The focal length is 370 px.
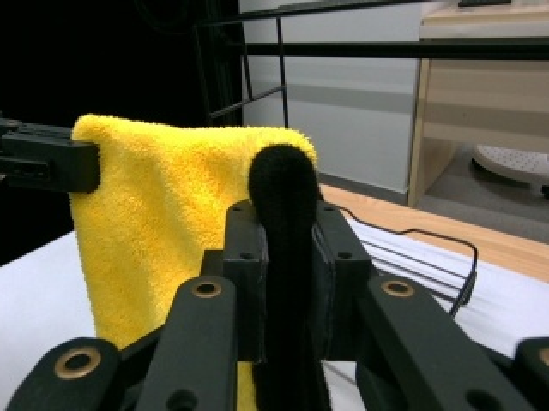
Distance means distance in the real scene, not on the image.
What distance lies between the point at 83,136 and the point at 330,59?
1.502 m

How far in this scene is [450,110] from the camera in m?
1.372

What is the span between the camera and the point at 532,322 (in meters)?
0.340

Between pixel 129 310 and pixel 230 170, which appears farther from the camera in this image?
pixel 129 310

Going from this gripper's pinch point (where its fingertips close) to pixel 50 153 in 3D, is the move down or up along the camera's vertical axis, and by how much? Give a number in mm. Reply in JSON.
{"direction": "up", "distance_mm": 29}

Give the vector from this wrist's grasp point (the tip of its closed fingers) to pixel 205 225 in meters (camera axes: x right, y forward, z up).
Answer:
(-0.028, 0.033, -0.001)

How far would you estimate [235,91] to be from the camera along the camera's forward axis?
5.370 ft

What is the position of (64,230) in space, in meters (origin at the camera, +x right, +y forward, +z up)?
(-0.913, 1.553, -0.108)

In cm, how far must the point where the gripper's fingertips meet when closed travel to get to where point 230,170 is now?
3.2

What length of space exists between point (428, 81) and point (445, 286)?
1.182 meters

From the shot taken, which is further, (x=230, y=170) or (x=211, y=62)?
(x=211, y=62)

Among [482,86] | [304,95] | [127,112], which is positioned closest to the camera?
[482,86]

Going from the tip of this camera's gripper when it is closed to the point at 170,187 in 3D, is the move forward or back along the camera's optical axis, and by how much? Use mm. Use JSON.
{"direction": "forward", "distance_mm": 38}

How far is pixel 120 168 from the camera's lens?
0.540 feet

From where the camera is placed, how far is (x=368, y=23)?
1356 millimetres

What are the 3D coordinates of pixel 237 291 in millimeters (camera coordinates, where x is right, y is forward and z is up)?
(-8, 75, -17)

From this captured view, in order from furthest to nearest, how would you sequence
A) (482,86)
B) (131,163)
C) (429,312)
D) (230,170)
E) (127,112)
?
1. (127,112)
2. (482,86)
3. (131,163)
4. (230,170)
5. (429,312)

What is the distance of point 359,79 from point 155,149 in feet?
4.815

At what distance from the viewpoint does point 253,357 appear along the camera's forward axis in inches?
3.09

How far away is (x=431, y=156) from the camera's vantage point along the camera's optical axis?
164.9cm

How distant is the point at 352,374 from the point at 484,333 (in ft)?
0.405

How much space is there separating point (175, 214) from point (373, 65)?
1.440 m

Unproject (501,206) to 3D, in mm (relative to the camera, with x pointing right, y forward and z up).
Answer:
(920, 1577, -4)

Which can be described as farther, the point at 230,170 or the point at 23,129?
the point at 23,129

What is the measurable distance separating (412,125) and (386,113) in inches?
4.24

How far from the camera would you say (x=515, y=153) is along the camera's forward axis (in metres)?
1.728

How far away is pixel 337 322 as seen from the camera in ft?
0.259
